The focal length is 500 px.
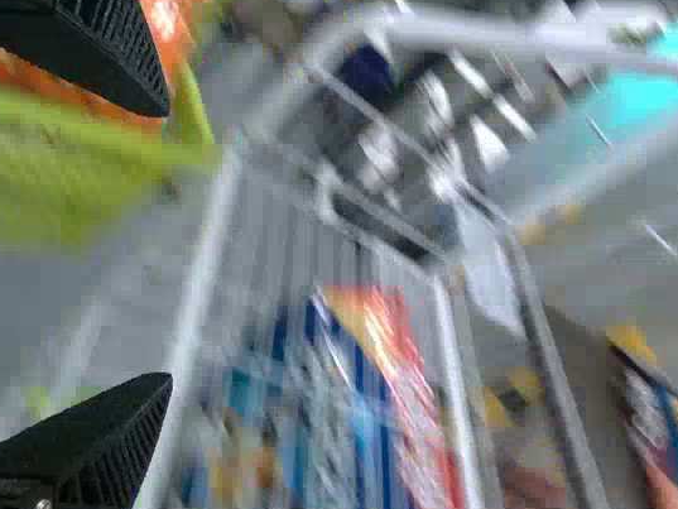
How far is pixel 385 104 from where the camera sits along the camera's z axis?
2.030 m

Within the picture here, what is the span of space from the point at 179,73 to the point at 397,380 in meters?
0.308

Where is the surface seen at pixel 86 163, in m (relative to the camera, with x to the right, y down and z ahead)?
(-0.174, -0.063, 0.352)

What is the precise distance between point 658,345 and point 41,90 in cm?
161.5

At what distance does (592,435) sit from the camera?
1006mm

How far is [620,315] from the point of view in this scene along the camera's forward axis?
152.2 cm

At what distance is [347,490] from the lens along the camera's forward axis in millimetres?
364

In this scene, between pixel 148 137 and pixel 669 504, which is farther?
pixel 669 504

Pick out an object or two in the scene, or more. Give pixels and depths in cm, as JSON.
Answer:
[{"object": "basket", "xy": [73, 182], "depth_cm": 37.0}]

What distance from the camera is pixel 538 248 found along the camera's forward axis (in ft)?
6.363

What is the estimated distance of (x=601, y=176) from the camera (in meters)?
0.419

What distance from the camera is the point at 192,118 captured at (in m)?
0.399

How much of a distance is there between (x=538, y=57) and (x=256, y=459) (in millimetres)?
369

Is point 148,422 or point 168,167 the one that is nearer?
point 148,422

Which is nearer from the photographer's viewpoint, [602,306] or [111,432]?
[111,432]

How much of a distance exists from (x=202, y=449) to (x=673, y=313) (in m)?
1.462

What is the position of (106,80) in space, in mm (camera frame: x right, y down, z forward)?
(-66, -50, 143)

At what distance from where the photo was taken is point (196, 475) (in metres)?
0.417
